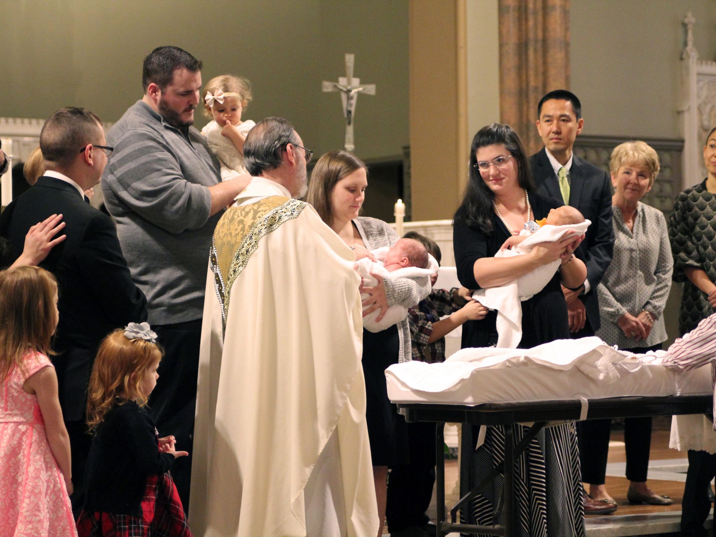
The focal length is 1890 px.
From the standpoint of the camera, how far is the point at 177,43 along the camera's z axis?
2349 centimetres

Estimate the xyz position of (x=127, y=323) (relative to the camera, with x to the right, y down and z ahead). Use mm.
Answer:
(-790, 187, 6486)

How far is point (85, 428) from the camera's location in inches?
256

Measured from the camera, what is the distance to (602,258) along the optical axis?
8.90 m

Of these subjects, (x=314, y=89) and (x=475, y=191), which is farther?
(x=314, y=89)

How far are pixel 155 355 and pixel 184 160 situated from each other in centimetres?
154

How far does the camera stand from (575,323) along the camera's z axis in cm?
885

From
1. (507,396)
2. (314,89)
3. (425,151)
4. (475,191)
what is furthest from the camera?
(314,89)

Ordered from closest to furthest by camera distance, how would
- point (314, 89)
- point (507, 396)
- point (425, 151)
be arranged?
point (507, 396) < point (425, 151) < point (314, 89)

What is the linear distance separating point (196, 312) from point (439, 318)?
1.60m

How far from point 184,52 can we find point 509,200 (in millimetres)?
1552

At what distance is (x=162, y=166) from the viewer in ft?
23.6

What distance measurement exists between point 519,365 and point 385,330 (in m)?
1.10

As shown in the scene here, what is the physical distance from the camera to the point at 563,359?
266 inches

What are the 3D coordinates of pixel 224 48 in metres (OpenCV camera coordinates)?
(-1.75, -2.87, 24.68)

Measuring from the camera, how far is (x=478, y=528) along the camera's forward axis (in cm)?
689

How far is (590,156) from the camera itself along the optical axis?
693 inches

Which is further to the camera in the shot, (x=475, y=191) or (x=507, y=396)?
(x=475, y=191)

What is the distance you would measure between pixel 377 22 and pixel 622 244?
16.0 metres

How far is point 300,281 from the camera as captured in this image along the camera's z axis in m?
6.72

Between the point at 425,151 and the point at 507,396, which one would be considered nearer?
the point at 507,396

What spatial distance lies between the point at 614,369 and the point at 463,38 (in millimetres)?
9808

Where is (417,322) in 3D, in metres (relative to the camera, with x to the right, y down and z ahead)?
(0.26, 0.24, 8.37)
